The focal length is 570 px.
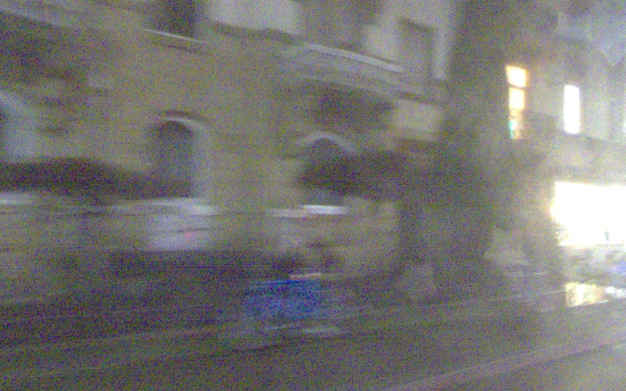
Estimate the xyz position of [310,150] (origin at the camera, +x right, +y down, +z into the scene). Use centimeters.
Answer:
(-5, -113, 1507)

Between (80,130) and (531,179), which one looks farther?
(531,179)

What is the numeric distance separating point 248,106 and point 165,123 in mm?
1941

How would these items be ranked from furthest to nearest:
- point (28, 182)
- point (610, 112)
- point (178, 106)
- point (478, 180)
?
point (610, 112), point (178, 106), point (478, 180), point (28, 182)

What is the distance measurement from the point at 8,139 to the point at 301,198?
6.22 m

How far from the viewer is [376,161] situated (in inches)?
384

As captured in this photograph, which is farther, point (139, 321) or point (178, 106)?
point (178, 106)

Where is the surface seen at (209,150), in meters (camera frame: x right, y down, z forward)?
(-2.31, -0.97, 13.21)

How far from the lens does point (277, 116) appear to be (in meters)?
13.7

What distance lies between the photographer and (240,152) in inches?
537

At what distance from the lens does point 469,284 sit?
10421 millimetres

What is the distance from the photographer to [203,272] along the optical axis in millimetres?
9750

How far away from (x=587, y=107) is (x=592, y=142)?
4.58 feet

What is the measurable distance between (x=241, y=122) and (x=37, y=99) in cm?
436

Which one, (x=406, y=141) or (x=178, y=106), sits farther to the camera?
(x=406, y=141)

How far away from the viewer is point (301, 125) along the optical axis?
44.4 feet

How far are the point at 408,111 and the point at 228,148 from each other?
577cm

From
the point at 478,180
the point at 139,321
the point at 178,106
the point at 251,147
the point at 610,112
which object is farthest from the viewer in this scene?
the point at 610,112

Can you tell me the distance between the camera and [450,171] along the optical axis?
10.6 meters

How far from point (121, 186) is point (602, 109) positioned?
71.5ft

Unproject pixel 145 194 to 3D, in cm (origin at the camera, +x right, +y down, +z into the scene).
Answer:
(-230, -1, 811)

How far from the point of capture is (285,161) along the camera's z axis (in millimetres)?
13861

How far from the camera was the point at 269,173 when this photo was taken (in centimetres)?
1360
